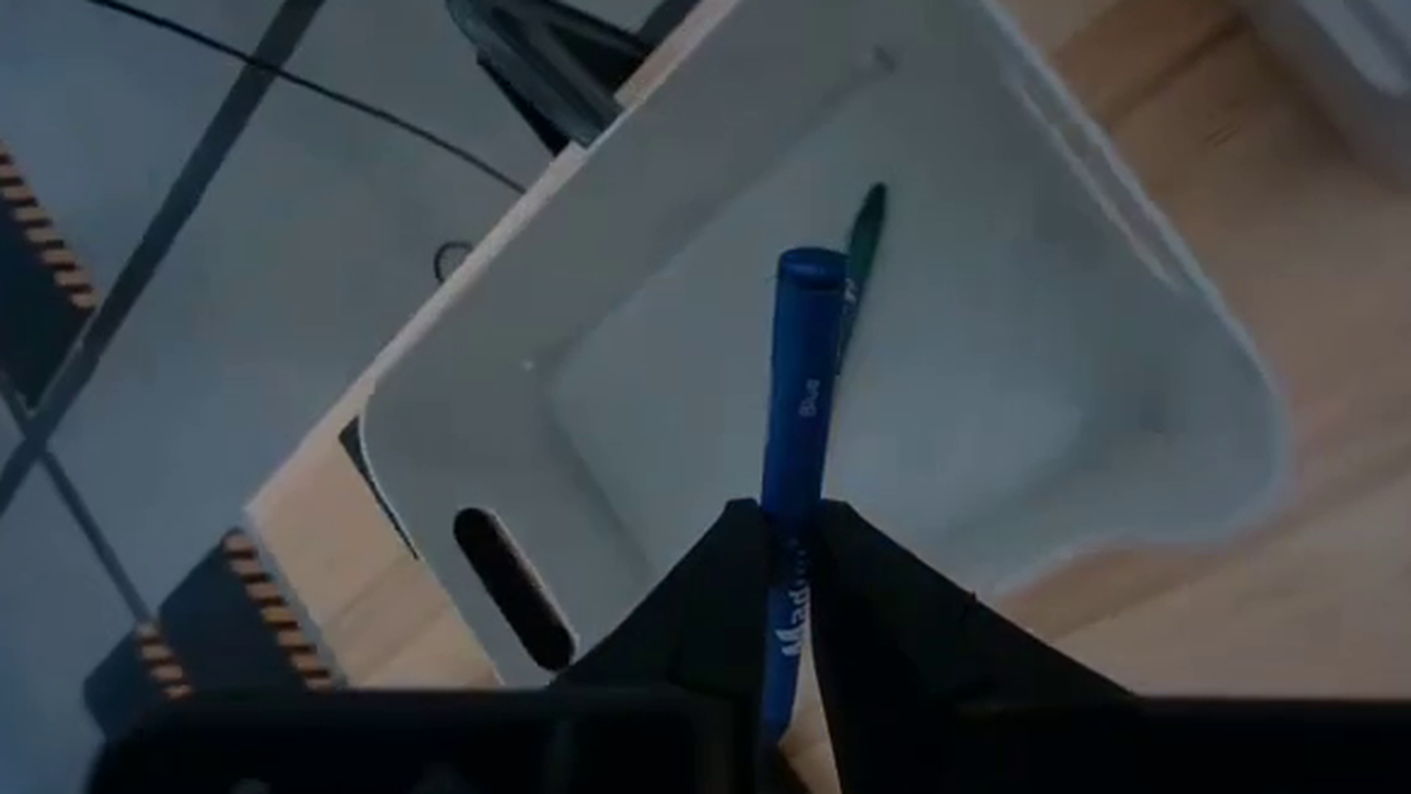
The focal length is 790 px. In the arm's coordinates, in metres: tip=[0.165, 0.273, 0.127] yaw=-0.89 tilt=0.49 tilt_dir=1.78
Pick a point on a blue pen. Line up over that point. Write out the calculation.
Blue pen: pixel (795, 429)
Going straight down, the gripper lands at: (963, 420)
Offset right in the image ≈ 0.004 m
Offset up in the image ≈ 0.019 m
Image right, in the arm's axes = (cos(yaw), sin(yaw)) = (cos(-0.89), sin(-0.89)) = (0.629, -0.777)
Image up, in the arm's axes = (-sin(yaw), cos(yaw)) = (0.777, 0.629)
Move = offset right · image right + offset up · image up = 0.004 · (0.629, -0.777) + 0.019 · (0.777, 0.629) = (0.017, 0.009) m
Target = tip + move = (0.165, 0.273) + (0.017, 0.009) = (0.182, 0.282) m
Length of the move = √(0.017² + 0.009²) = 0.019 m
Lined up already (within 0.02 m)? 0.019 < 0.02, so yes
